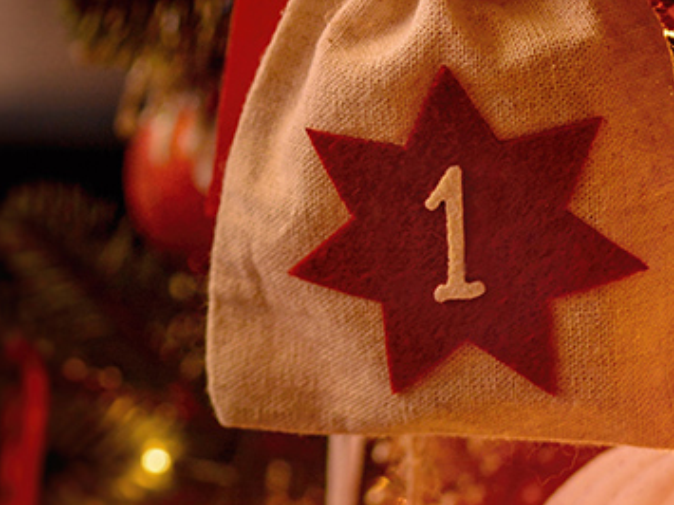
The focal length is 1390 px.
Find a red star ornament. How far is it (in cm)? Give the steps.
Position in the image: (462, 236)
Opposite edges: (310, 137), (640, 270)
Apparent size = sqrt((640 - 310)^2 + (270 - 137)^2) = 356 px
Actual size: about 7.4 cm
Distance = focal length * actual size / apparent size = 1390 * 7.4 / 356 = 28.9 cm
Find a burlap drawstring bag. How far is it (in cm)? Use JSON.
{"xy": [466, 150], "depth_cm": 28.8}
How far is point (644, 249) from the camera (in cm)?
28.3
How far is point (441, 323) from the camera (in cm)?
29.0
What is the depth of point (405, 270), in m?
0.293
